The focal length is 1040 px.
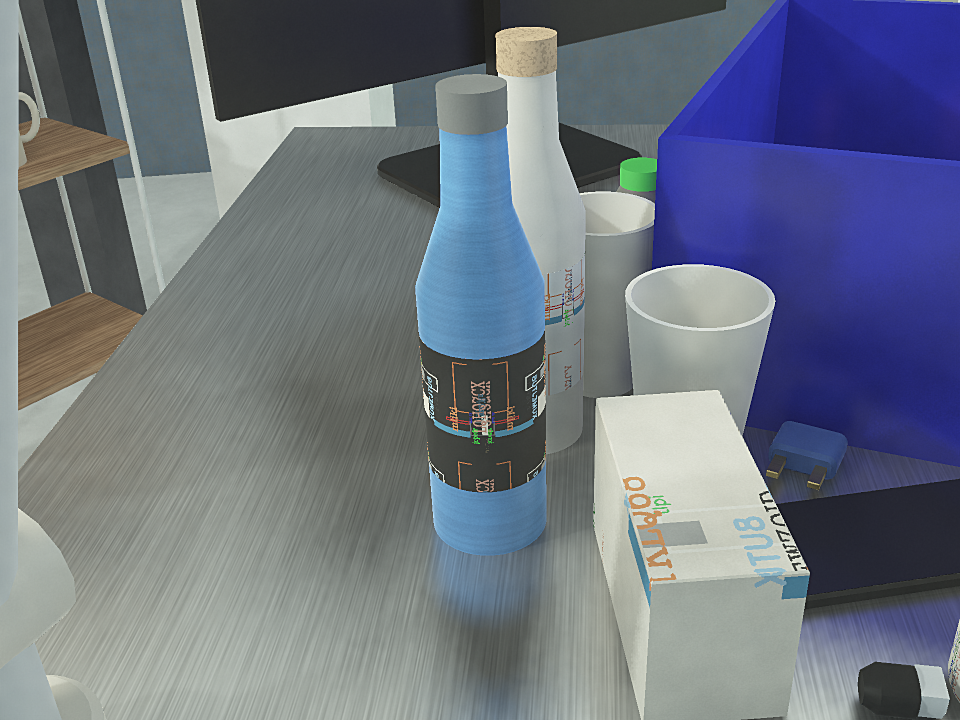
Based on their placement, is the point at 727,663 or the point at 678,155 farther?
the point at 678,155

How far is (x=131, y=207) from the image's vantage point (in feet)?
9.508

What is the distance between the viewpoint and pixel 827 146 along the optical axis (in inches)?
34.82

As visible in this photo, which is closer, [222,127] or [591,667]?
[591,667]

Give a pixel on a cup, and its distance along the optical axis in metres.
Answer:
(698, 349), 0.508 metres

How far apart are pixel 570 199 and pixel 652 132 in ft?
1.941

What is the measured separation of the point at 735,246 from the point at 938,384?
13.0 cm

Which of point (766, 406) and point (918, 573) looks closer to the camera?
point (918, 573)

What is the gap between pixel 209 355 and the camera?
2.343 ft

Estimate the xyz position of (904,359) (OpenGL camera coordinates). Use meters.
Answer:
(0.227, 0.000, -0.556)

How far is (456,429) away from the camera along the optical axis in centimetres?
49.0

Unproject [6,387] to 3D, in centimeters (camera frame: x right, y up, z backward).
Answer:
(-13.1, -0.8, -28.7)

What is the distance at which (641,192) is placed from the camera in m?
0.692

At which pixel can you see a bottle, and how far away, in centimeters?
(482, 335), 46.1 centimeters

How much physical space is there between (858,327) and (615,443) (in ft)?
0.582

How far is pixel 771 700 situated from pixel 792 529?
11.6 centimetres

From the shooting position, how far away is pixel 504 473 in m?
0.500

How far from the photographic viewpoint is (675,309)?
22.56 inches

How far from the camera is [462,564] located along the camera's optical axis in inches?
20.46
